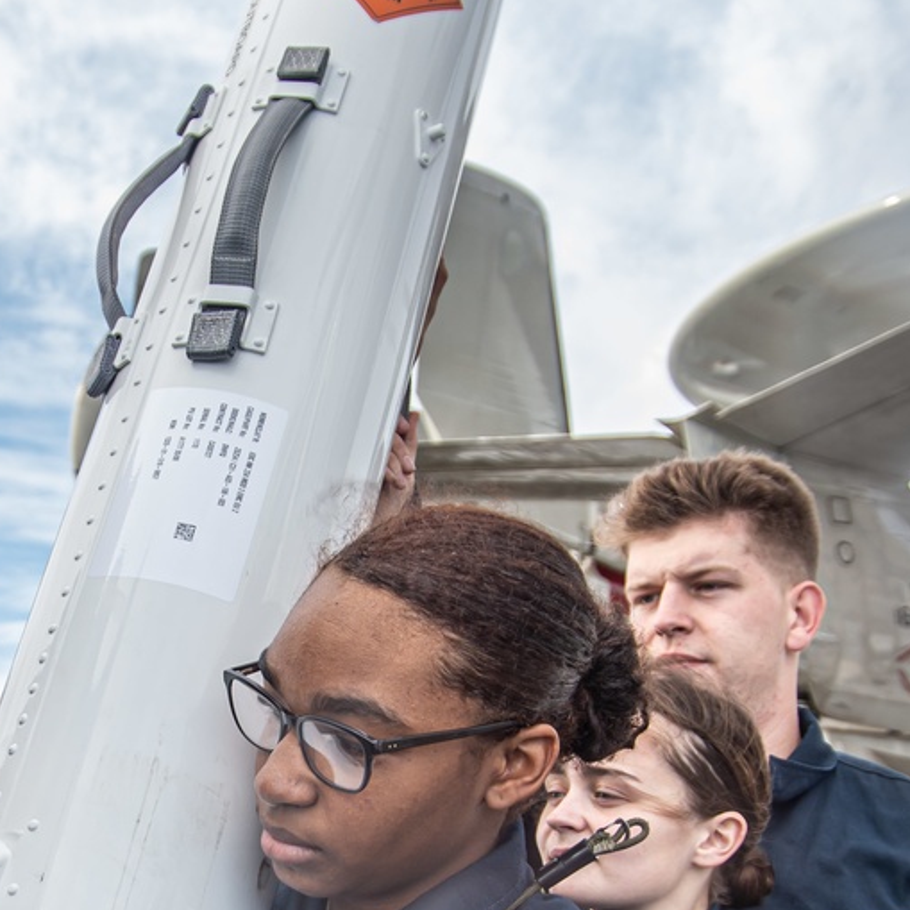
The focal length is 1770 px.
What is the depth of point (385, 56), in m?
1.298
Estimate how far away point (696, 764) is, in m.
1.198
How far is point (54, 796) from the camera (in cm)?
107.6
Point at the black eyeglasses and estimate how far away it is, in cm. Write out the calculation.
Pixel: (326, 737)
Opposite edges: (229, 710), (517, 732)
Apparent size = √((517 − 229)² + (732 − 710)²) = 289 px
Physical size ≈ 15.0 cm
Depth = focal length × physical size ÷ apparent size = 1770 × 15.0 ÷ 289 = 91.9 cm
